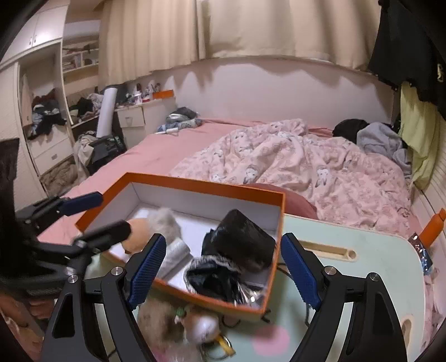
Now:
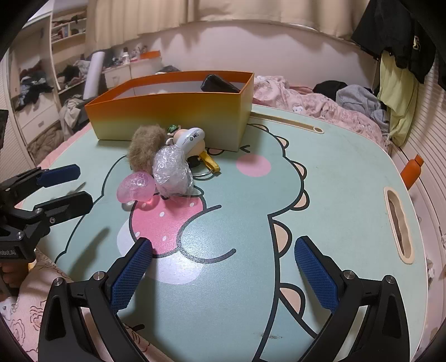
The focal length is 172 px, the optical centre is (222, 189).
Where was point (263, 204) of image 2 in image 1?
out of view
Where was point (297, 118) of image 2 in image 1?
[330, 238]
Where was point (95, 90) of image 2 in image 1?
[108, 128]
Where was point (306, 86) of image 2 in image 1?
[326, 127]
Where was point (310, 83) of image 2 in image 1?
[330, 123]
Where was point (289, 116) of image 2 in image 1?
[321, 234]
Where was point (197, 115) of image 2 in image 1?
[208, 307]
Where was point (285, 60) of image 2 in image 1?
[303, 99]
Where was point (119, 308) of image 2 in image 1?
on the gripper
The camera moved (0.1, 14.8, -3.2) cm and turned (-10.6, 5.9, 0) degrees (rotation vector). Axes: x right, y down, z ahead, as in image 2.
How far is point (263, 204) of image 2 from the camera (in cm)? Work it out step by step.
Same point in image 1: out of view, so can't triangulate
Estimated depth ≈ 14.0 cm
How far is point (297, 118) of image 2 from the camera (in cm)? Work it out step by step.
Same point in image 1: (330, 238)
Lens distortion: too large to triangulate
Estimated depth ≈ 25.6 cm
